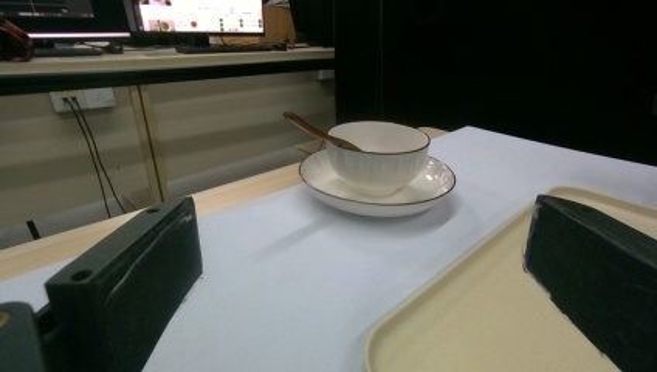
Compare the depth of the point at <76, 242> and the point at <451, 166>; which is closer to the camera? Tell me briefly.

The point at <76, 242> is closer.

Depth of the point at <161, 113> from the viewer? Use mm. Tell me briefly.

Roughly 1337 millimetres.

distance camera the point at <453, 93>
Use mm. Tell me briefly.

Roughly 1383 millimetres from the viewpoint.

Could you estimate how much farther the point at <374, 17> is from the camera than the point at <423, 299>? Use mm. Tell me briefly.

My estimate is 1201 millimetres.

